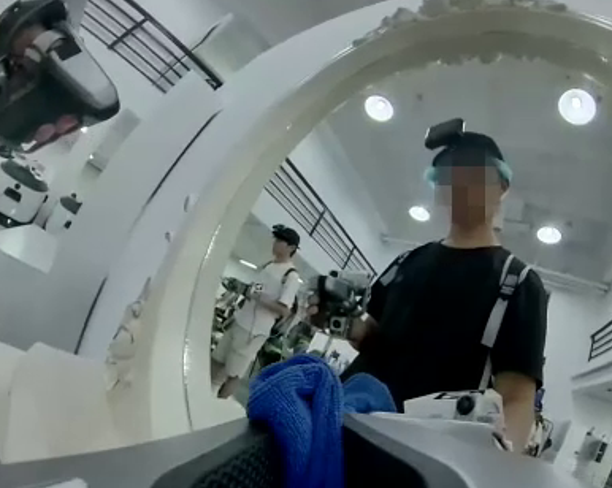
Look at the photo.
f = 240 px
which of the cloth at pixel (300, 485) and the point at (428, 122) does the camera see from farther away point at (428, 122)
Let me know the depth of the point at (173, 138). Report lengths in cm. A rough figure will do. 110
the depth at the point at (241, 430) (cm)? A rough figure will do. 7
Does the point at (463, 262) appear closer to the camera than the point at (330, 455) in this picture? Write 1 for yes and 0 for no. 0
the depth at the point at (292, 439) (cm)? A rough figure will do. 7
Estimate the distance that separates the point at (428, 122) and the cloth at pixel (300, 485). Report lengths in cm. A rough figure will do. 508
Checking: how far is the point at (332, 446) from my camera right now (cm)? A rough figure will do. 7
